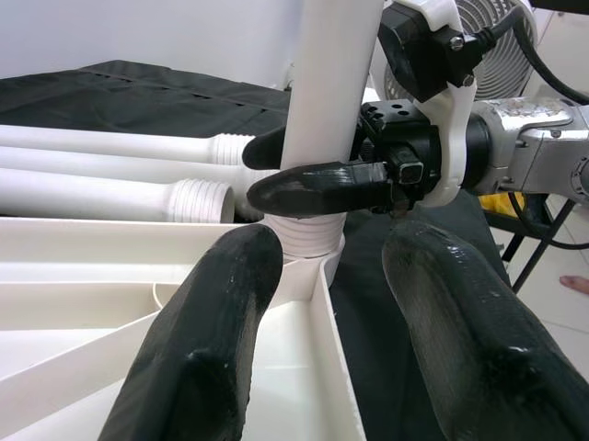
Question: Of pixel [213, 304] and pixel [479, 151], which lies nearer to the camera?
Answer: pixel [213, 304]

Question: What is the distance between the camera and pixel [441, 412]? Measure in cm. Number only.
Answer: 7.1

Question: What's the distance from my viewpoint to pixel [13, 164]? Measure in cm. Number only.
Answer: 29.7

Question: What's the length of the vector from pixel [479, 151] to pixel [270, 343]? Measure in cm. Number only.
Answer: 16.5

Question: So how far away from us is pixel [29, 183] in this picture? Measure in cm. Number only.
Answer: 27.3

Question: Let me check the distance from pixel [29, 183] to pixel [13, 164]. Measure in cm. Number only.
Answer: 4.3

